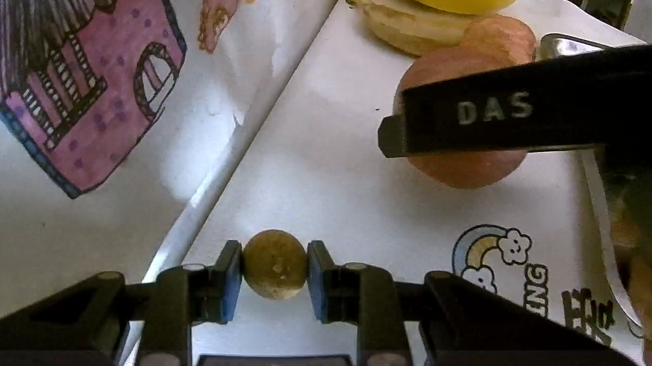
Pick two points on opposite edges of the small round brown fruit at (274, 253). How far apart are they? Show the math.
Actual size: about 2.7 cm
Opposite edges: (274, 229), (274, 299)
Size in pixels = 299 - 229 = 70 px
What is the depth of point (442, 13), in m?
0.347
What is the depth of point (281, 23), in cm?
25.3
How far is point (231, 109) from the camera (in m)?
0.188
